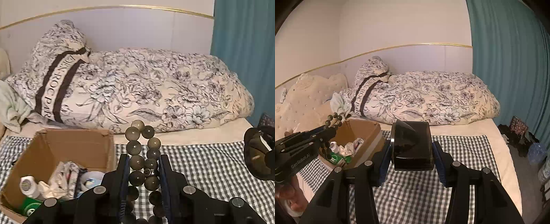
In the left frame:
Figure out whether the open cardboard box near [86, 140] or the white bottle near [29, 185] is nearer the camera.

The white bottle is closest.

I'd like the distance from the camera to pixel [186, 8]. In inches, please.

Estimated at 41.2 inches.

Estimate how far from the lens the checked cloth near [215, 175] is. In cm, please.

Around 45.6 centimetres.

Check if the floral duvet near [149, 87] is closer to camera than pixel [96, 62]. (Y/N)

Y

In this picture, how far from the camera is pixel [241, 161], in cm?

Roughly 49.0 centimetres.

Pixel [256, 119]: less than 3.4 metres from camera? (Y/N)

Y

